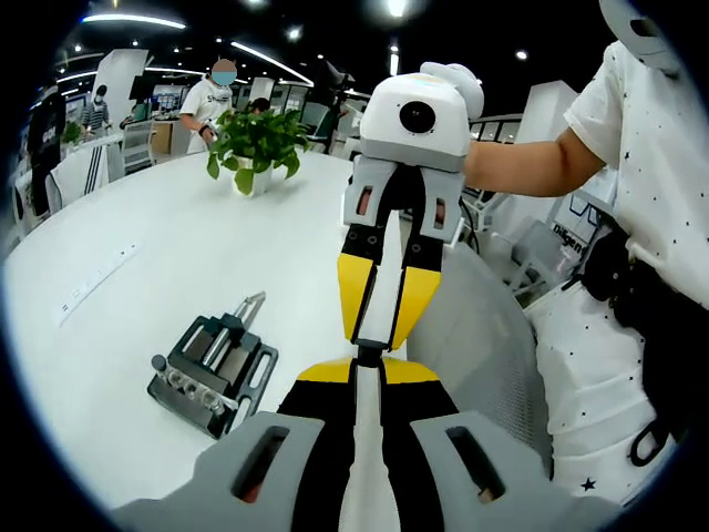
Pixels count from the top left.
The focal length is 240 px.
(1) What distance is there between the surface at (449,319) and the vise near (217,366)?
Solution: Approx. 34.3cm
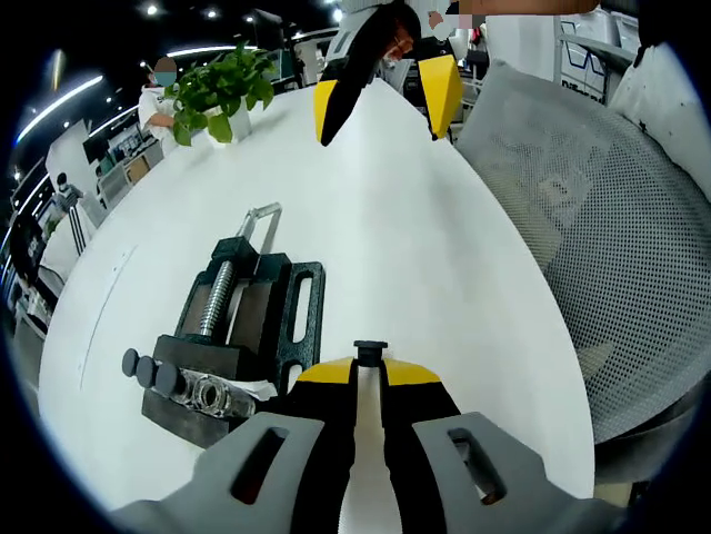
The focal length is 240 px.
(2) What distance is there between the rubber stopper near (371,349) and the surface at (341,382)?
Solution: Approx. 4.5cm
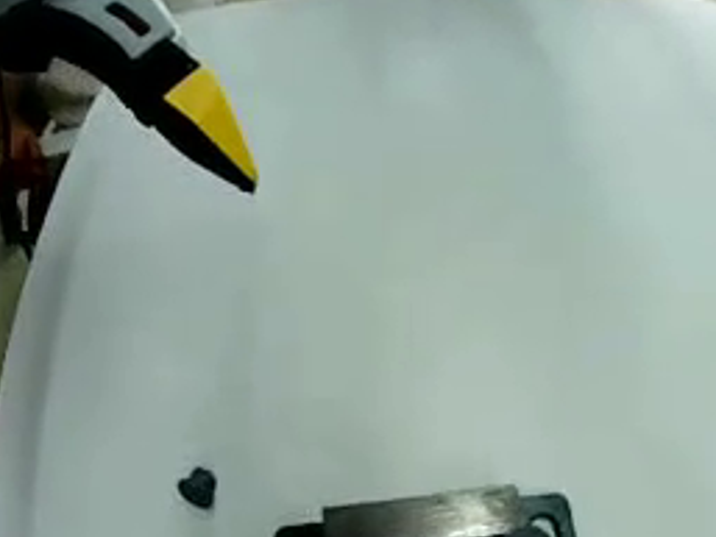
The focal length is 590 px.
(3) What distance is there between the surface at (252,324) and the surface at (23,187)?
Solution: Approx. 60.2cm
